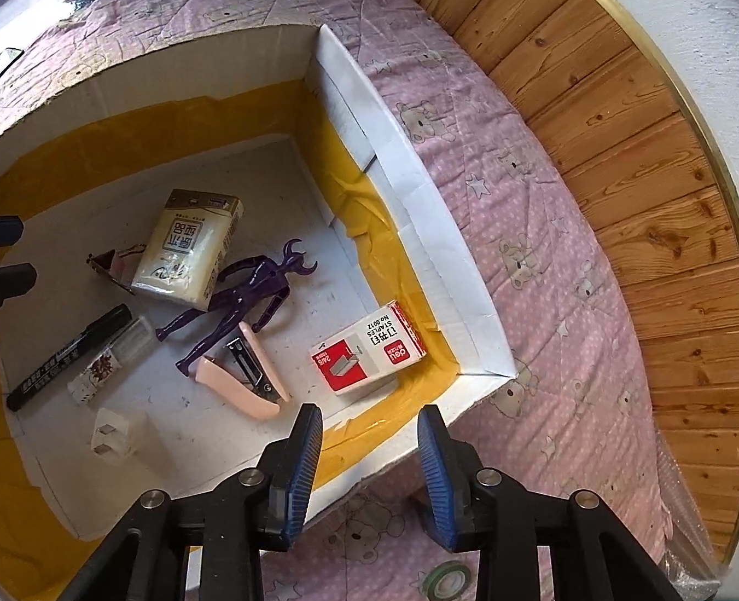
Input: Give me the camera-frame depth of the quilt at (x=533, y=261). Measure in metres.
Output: 0.328 metres.
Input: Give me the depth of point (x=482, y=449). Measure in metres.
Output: 0.265 metres.
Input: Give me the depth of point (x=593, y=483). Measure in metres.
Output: 0.316 metres.
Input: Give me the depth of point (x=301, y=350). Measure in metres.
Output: 0.227 metres.
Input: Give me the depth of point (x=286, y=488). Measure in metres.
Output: 0.070 metres.
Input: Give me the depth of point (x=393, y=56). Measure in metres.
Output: 0.323 metres.
